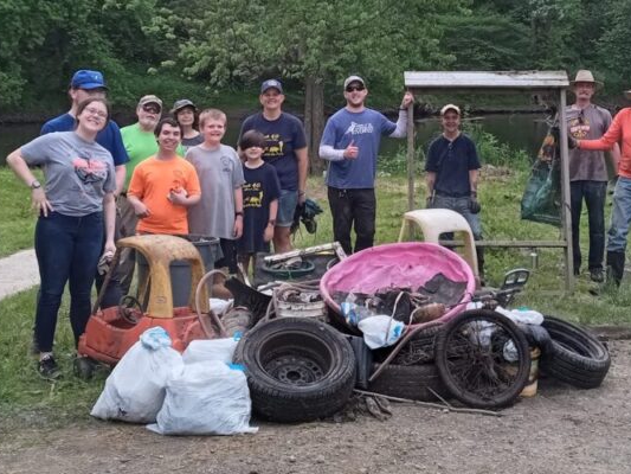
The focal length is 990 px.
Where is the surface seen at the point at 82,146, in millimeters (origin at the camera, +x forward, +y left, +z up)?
(5907, 1406, 547)

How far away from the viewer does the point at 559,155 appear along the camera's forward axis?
356 inches

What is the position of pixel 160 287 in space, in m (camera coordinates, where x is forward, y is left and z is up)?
(5.70, 0.90, -0.29)

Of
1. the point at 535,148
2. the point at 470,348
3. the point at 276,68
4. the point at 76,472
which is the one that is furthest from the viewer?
the point at 535,148

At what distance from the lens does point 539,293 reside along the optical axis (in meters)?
8.55

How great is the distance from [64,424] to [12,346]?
5.82 feet

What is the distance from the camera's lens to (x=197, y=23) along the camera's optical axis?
2236 centimetres

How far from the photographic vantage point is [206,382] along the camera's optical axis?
16.3 feet

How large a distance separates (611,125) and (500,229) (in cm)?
361

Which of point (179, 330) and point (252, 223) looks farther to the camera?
point (252, 223)

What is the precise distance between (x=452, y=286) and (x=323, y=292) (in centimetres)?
88

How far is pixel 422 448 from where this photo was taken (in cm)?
475

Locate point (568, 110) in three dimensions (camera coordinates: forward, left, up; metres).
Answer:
(9.30, -2.35, 1.17)

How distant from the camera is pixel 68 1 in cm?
4185

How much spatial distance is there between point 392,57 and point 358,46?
126 cm

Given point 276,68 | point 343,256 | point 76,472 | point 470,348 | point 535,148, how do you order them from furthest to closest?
point 535,148 → point 276,68 → point 343,256 → point 470,348 → point 76,472

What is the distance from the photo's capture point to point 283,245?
8270 millimetres

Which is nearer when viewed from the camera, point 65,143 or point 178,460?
point 178,460

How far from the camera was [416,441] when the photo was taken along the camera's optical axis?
4842 millimetres

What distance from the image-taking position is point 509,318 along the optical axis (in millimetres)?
5752

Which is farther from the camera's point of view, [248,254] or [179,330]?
[248,254]

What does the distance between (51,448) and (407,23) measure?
18.5m

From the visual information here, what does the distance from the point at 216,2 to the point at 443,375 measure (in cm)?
1823
